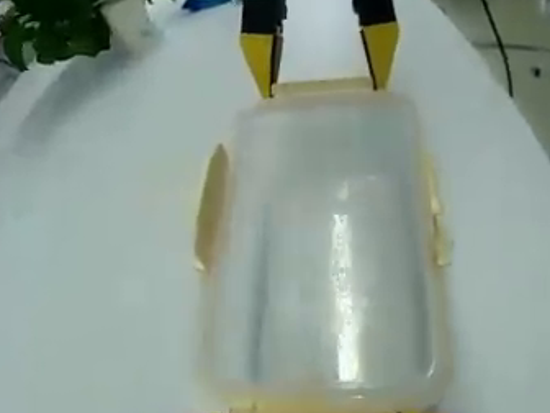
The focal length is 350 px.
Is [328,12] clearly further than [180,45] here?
No

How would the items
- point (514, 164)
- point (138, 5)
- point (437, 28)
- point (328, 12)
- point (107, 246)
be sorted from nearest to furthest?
point (514, 164) → point (107, 246) → point (437, 28) → point (328, 12) → point (138, 5)

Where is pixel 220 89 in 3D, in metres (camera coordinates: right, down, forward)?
(-0.066, -0.138, 0.389)

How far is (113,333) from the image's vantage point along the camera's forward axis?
0.770 ft

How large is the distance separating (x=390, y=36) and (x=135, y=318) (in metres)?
0.259

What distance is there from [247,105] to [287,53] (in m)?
0.110

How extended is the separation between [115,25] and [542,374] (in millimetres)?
702

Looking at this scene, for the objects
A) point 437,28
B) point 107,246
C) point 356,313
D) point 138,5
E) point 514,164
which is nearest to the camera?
point 356,313

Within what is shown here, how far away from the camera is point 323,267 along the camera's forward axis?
198 millimetres

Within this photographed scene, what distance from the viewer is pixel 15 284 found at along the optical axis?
0.303m

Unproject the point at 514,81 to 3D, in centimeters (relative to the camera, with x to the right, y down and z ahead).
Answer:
(120.0, -70.1, 139.8)

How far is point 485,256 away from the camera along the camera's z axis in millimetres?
200

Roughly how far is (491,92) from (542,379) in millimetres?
276

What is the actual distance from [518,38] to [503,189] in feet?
7.358

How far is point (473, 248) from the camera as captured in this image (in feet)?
0.676

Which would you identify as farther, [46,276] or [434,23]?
[434,23]

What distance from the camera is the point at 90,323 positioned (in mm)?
245

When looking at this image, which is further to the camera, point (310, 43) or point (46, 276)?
point (310, 43)

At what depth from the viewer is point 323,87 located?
0.217m

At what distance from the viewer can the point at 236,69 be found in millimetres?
409

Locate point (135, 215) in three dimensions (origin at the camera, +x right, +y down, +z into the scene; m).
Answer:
(-0.128, 0.005, 0.301)

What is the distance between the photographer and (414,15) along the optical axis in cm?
41.9

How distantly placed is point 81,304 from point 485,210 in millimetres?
335
